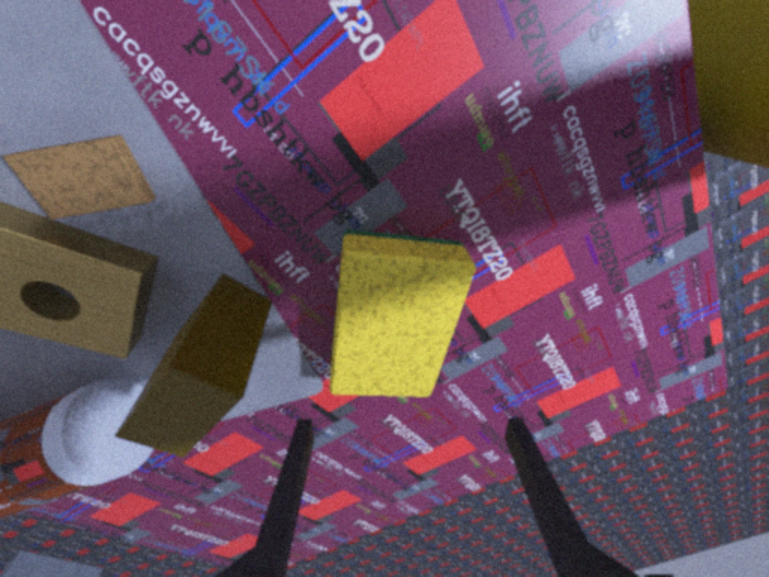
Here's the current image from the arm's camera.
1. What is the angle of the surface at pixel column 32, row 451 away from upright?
44 degrees
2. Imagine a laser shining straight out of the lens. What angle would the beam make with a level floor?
55 degrees
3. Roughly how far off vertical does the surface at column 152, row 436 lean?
90 degrees
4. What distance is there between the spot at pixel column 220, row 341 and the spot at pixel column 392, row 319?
0.09 metres
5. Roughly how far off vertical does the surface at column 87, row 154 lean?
90 degrees
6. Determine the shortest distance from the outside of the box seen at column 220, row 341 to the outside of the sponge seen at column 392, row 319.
0.04 metres
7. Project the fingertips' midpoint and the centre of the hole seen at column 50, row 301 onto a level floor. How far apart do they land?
0.18 metres
